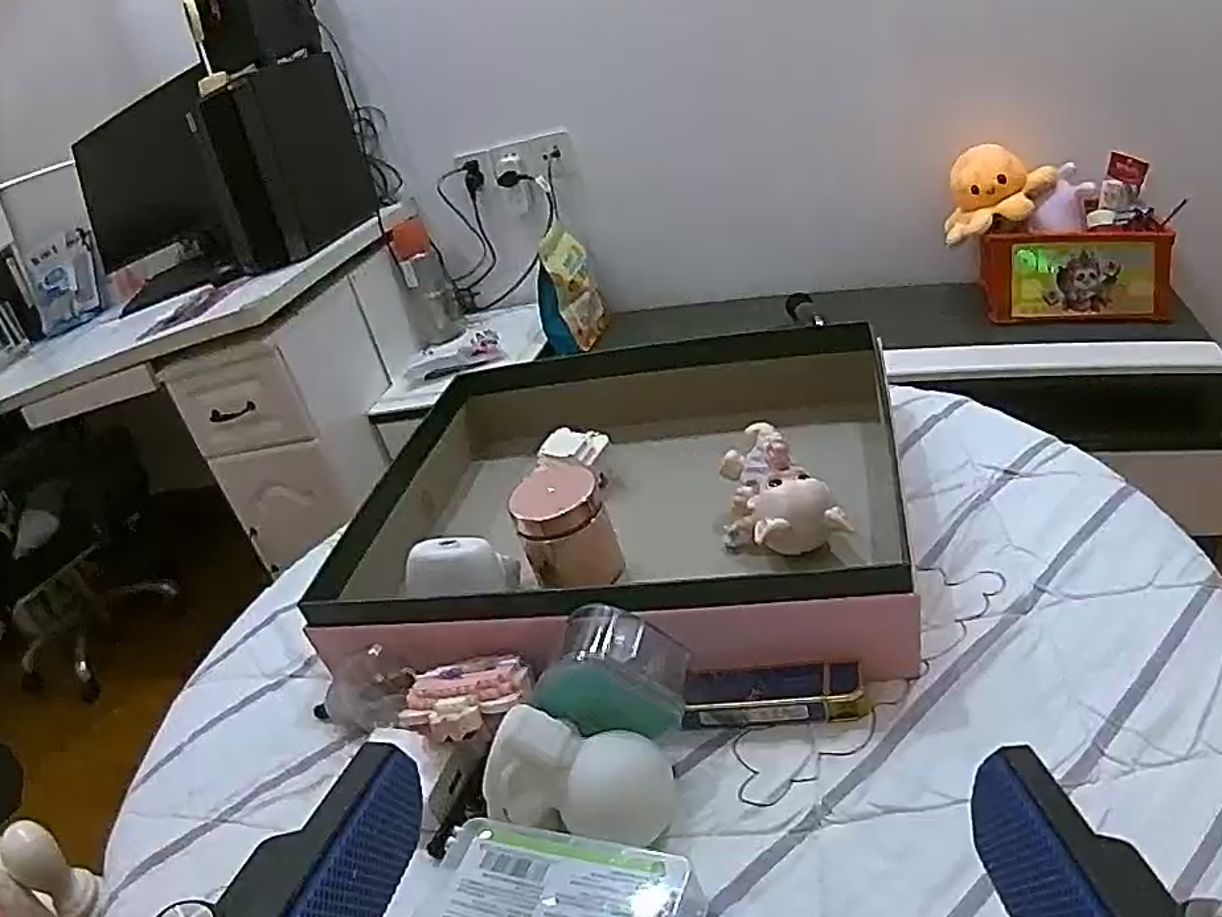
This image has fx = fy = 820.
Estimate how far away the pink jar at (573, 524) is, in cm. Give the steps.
Actual span ≈ 4.2 cm
Edge pixels: (523, 541), (607, 513)
Span in pixels = √((607 - 523)² + (541 - 513)²) = 89 px
Distance = focal length × actual span / span in pixels = 820 × 4.2 / 89 = 38.7 cm
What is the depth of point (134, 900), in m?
0.285
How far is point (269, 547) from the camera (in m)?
1.424
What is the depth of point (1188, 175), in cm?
117.9
